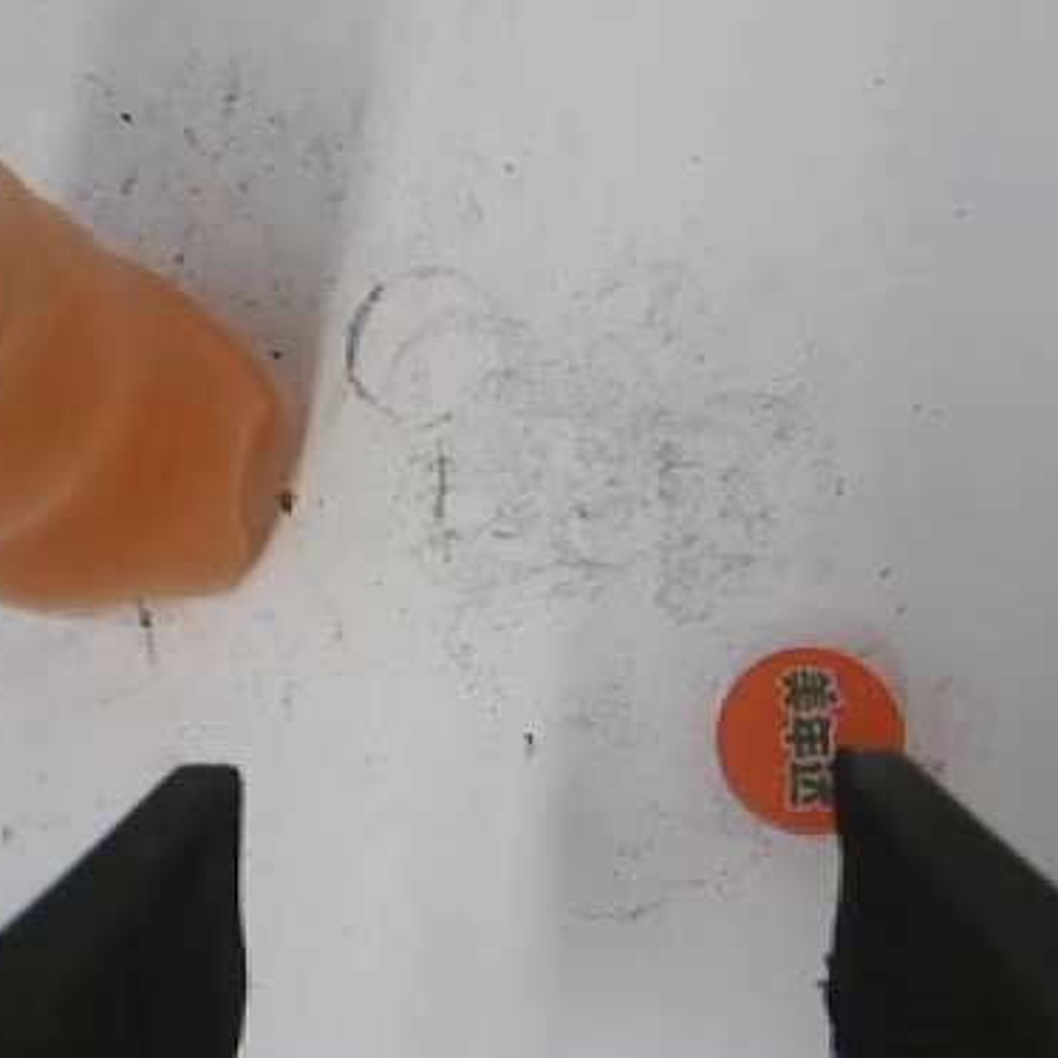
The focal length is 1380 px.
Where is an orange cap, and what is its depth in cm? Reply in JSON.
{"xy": [801, 708], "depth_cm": 21.4}
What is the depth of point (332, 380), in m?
0.253
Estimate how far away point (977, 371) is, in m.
0.230
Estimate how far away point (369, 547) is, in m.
0.246
